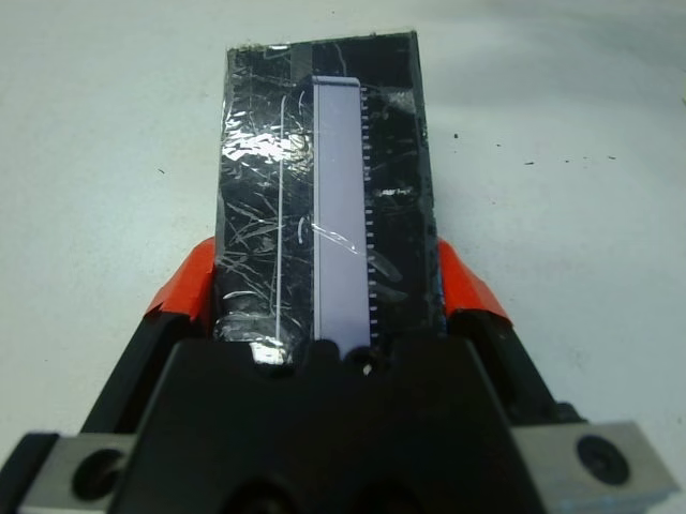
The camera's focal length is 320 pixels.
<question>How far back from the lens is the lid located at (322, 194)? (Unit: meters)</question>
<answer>Around 0.100 m.</answer>
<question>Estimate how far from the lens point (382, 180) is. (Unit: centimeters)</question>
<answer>Depth: 9.9 cm.</answer>
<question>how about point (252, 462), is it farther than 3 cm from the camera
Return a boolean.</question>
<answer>True</answer>
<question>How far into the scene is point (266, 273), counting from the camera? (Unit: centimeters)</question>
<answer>I'd say 9.6 cm.</answer>
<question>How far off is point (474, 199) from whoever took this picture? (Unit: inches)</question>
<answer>It's 5.2 in away.</answer>
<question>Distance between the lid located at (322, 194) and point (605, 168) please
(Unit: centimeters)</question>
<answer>Roughly 12.5 cm.</answer>
